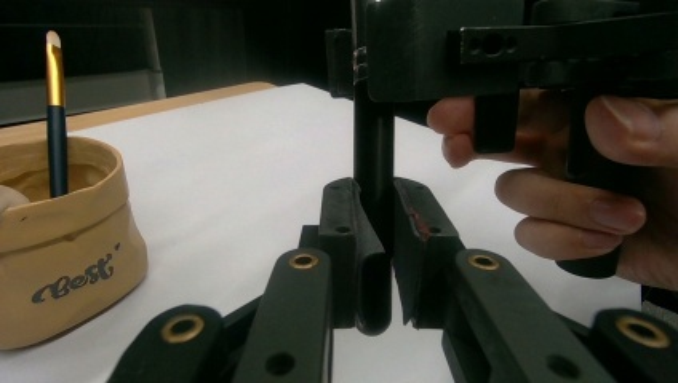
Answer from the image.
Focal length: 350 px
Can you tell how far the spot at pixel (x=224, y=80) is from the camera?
around 2.258 meters
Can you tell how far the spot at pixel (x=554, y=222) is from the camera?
around 0.156 meters
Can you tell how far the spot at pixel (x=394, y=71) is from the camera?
around 0.072 meters
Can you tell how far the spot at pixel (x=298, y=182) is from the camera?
around 0.326 meters
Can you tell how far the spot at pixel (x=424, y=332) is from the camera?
around 0.203 meters
